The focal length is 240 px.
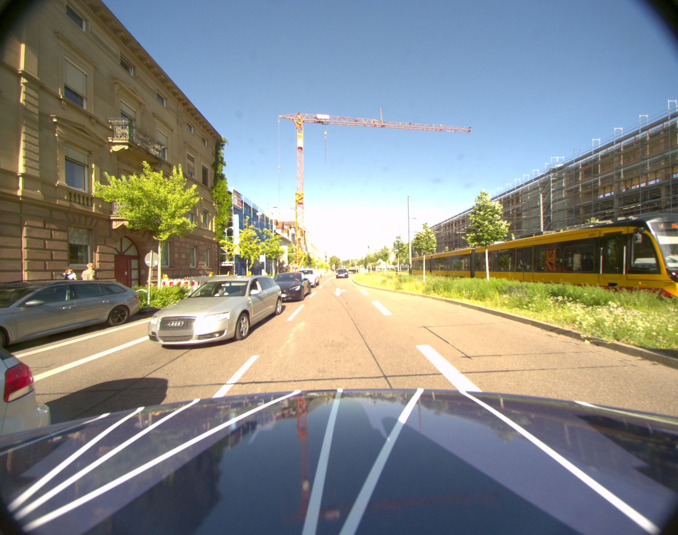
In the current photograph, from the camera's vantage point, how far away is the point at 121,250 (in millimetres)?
14004

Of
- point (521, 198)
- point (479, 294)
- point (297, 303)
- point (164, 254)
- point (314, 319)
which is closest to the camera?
point (314, 319)

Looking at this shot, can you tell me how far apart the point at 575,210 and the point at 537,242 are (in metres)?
46.4

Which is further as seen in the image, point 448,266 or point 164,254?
point 448,266

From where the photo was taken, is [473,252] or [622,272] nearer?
[622,272]

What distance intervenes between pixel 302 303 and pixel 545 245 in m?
13.6

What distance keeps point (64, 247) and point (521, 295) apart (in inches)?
717

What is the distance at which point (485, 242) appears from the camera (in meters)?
13.0

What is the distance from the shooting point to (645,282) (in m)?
9.00

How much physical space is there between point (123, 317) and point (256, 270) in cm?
2307

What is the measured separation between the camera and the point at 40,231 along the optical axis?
9.63m

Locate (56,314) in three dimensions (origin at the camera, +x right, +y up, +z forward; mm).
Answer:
(-6981, -1084, 5851)

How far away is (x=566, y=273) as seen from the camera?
11856 millimetres

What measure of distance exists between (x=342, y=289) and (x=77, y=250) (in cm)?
1509

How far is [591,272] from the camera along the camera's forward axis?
10.6 meters

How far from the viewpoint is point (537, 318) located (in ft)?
22.4

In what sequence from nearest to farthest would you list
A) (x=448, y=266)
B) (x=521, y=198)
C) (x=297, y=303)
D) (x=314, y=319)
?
(x=314, y=319)
(x=297, y=303)
(x=448, y=266)
(x=521, y=198)

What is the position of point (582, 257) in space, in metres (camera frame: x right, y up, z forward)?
(11.03, 0.57, 10.86)

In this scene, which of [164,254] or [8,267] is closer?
[8,267]

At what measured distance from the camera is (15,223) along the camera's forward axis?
893 cm

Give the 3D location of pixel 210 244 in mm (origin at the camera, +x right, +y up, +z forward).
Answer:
(-12204, 2382, 22334)

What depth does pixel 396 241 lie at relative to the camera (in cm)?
3246

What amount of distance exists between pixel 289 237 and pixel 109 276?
49336 millimetres
